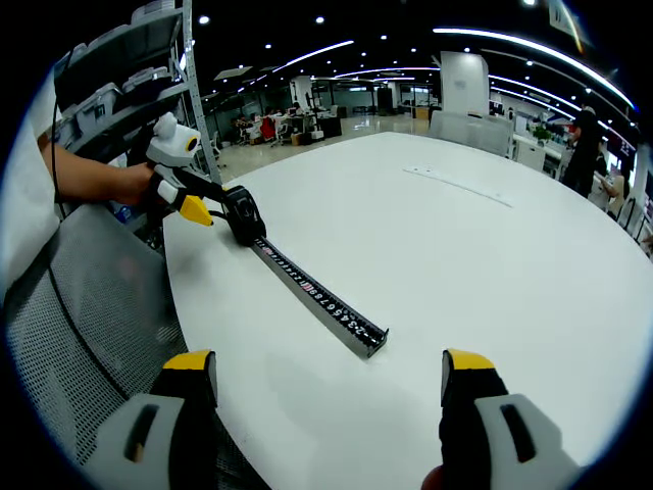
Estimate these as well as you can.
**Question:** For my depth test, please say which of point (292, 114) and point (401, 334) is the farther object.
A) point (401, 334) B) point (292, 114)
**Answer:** B

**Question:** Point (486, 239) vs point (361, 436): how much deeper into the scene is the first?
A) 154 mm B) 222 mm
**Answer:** A

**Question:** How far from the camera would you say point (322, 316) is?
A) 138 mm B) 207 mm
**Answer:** B

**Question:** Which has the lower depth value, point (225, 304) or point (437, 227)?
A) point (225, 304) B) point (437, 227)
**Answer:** A

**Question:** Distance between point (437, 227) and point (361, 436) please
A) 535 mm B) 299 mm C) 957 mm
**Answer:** B

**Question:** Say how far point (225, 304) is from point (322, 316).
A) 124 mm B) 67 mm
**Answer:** A

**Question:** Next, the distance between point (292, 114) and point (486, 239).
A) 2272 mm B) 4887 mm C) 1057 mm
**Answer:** B

